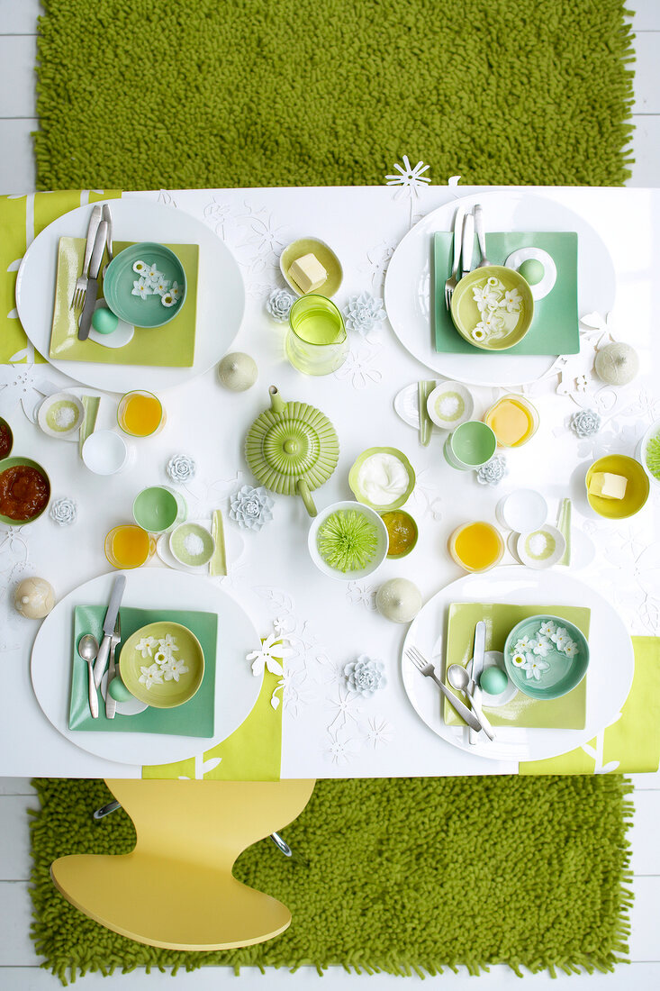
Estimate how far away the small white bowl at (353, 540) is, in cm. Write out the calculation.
Edge pixels: (307, 540), (388, 540)
Actual span across the line of sight ≈ 11.7 cm
Span in pixels = 388 - 307 = 81 px
Focal length ≈ 650 px
Depth = focal length * actual span / span in pixels = 650 * 11.7 / 81 = 93.9 cm
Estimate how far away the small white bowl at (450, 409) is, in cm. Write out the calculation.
Edge pixels: (450, 381), (450, 431)
Actual span across the line of sight ≈ 7.8 cm
Span in pixels = 431 - 381 = 50 px
Depth = focal length * actual span / span in pixels = 650 * 7.8 / 50 = 101.4 cm
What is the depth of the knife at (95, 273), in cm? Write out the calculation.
Edge pixels: (103, 221), (83, 341)
Actual span across the line of sight ≈ 19.2 cm
Span in pixels = sqrt((103 - 83)^2 + (341 - 221)^2) = 122 px
Depth = focal length * actual span / span in pixels = 650 * 19.2 / 122 = 102.3 cm
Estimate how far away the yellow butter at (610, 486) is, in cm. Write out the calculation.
Edge pixels: (589, 482), (626, 489)
Actual span across the line of sight ≈ 5.8 cm
Span in pixels = sqrt((626 - 589)^2 + (489 - 482)^2) = 38 px
Depth = focal length * actual span / span in pixels = 650 * 5.8 / 38 = 99.2 cm
